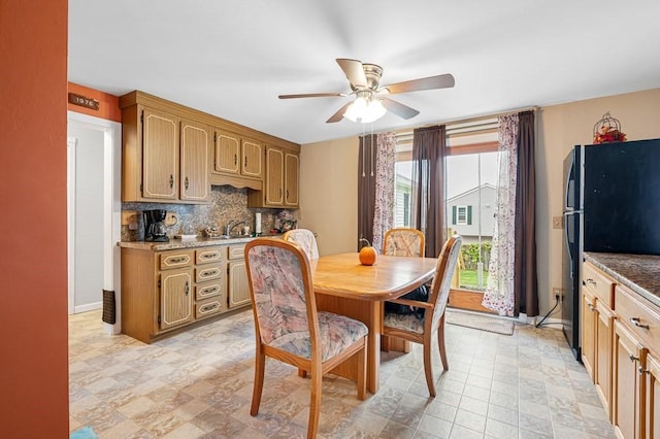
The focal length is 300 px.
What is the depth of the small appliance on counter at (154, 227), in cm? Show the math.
Edges: (155, 209), (155, 241)
Physical span ~ 33.0 cm
Span in the image = 241 - 209 = 32 px
Depth = focal length * physical span / span in the image = 300 * 33.0 / 32 = 309.4 cm
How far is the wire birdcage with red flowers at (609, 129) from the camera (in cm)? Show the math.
Edges: (593, 134), (625, 134)
Physical span ~ 24.0 cm
Span in the image = 625 - 593 = 32 px
Depth = focal length * physical span / span in the image = 300 * 24.0 / 32 = 225.0 cm
